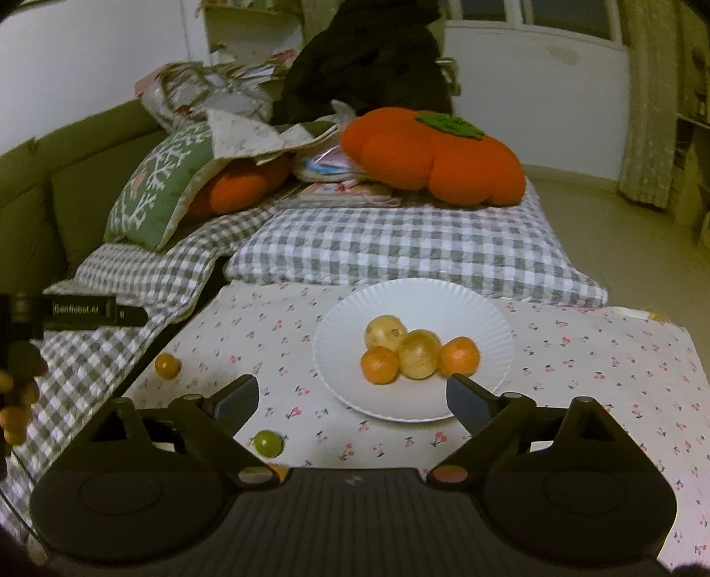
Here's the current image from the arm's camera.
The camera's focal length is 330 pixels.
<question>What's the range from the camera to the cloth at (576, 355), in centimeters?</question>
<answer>33.2 cm.</answer>
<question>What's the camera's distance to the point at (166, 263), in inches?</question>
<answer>20.7 in.</answer>
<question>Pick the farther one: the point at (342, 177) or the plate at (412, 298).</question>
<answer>The point at (342, 177).</answer>
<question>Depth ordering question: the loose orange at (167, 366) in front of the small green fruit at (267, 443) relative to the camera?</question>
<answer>No.</answer>
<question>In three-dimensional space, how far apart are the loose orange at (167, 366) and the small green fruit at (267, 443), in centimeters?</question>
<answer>20.1 cm.</answer>
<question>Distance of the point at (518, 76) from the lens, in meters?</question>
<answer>1.534 m.</answer>
